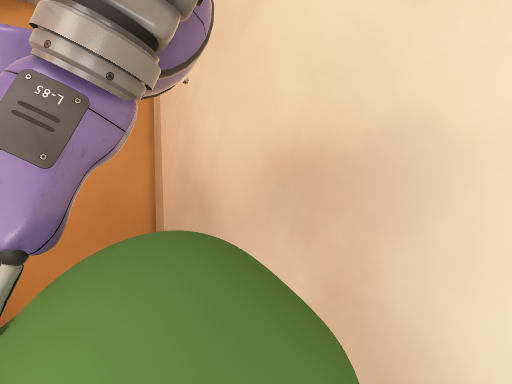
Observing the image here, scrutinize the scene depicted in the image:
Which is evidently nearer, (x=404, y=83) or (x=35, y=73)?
(x=35, y=73)

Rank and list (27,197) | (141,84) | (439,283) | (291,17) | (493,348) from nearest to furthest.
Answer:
1. (27,197)
2. (141,84)
3. (493,348)
4. (439,283)
5. (291,17)

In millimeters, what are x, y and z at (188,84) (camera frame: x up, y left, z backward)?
(398, 250, -1477)

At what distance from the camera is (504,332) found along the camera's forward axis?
0.348 m

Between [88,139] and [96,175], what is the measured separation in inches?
63.90

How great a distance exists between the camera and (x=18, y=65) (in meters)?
0.191

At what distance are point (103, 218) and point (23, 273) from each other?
0.347 m

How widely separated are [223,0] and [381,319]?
3.509 feet

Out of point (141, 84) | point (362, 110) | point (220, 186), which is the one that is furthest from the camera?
point (220, 186)

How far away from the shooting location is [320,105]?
0.656m

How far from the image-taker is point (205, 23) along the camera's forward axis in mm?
285

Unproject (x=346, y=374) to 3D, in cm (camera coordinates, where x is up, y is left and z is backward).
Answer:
(-8.4, -4.2, -18.4)

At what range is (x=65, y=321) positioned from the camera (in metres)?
0.129

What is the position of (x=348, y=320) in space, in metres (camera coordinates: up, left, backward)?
(-0.171, -0.123, -0.530)

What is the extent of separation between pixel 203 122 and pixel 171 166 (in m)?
0.375

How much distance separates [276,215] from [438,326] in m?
0.380

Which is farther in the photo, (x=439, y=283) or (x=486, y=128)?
(x=439, y=283)

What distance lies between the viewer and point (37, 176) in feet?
0.589

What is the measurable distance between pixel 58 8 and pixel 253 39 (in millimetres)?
829

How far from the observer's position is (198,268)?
0.156 m

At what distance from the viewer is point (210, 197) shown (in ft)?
3.591

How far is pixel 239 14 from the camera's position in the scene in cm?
106.8

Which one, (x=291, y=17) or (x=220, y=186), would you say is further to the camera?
(x=220, y=186)
